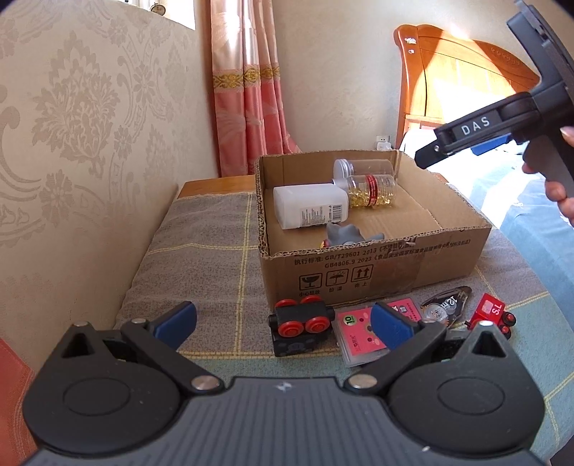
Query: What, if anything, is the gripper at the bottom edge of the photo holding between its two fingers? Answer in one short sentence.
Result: The gripper is not holding anything.
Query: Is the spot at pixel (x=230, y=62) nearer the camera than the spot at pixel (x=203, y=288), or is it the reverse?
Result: the spot at pixel (x=203, y=288)
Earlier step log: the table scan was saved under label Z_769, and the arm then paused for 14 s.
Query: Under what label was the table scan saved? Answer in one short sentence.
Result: The table scan was saved under label Z_769.
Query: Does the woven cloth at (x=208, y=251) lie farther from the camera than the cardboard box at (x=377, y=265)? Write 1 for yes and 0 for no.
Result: 1
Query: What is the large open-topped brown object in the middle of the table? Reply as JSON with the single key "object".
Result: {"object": "cardboard box"}
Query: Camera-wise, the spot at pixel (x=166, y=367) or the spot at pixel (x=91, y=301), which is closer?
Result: the spot at pixel (x=166, y=367)
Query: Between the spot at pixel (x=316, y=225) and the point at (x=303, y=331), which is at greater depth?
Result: the spot at pixel (x=316, y=225)
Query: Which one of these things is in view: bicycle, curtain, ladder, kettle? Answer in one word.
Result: Curtain
